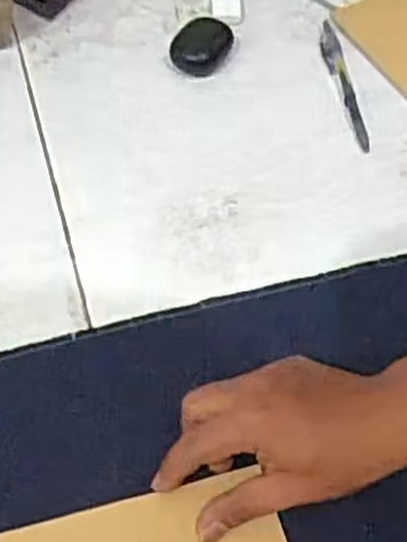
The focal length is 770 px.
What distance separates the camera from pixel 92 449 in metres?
0.503

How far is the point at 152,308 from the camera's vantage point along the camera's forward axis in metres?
0.536

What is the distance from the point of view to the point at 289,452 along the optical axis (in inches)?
16.31

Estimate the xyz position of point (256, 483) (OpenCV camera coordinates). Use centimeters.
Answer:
(3.1, 12.3, 43.5)

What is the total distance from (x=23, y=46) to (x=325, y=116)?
0.883 feet

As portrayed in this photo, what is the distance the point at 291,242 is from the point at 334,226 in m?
0.036

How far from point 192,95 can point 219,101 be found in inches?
1.02

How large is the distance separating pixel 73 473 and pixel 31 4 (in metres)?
0.427

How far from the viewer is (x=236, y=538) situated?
44.0 cm

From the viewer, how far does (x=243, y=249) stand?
568mm

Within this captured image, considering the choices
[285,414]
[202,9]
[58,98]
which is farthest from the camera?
[202,9]

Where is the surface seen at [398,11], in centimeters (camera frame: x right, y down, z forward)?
(17.1, -22.6, 71.8)

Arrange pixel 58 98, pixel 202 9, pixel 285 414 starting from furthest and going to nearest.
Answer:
1. pixel 202 9
2. pixel 58 98
3. pixel 285 414

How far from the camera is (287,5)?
0.726 meters

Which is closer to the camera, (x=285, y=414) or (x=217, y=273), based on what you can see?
(x=285, y=414)

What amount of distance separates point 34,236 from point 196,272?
0.423 ft

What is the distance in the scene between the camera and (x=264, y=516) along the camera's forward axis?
44.1 centimetres

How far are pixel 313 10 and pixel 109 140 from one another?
0.233m

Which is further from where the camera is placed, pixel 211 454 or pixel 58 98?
pixel 58 98

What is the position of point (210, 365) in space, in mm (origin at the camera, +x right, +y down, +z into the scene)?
(4, 67, 533)

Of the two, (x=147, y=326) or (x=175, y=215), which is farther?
(x=175, y=215)

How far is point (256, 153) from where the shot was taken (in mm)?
623

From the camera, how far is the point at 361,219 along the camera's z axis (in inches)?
23.10
